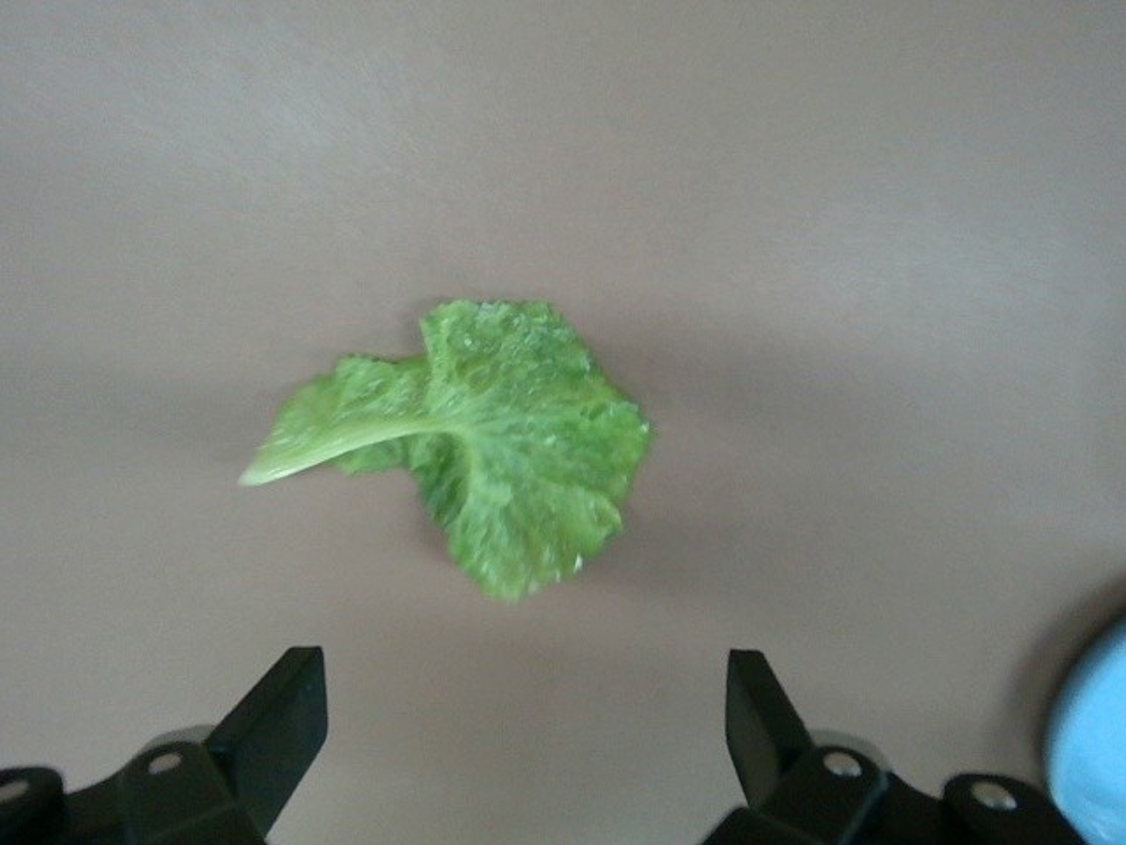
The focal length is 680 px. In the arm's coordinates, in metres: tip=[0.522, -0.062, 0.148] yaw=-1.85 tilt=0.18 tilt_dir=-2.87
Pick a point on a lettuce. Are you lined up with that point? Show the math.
Lettuce: pixel (521, 448)
Going straight down, the gripper lands at: (514, 492)
Error right in the image ~ 0.004 m
Error up in the image ~ 0.020 m
Image right, in the arm's axes = (cos(yaw), sin(yaw)) = (cos(-1.85), sin(-1.85)) = (-0.276, -0.961)
Image up, in the arm's axes = (-sin(yaw), cos(yaw)) = (0.961, -0.276)
Move = error right * image right + error up * image up = 0.004 * (-0.276, -0.961) + 0.020 * (0.961, -0.276) = (0.018, -0.009) m
New position = tip + move = (0.522, -0.062) + (0.018, -0.009) = (0.540, -0.071) m
Distance to move = sqrt(0.018**2 + (-0.009)**2) = 0.02012 m
Lined up (within 0.02 m)? 0.02012 >= 0.02, so no
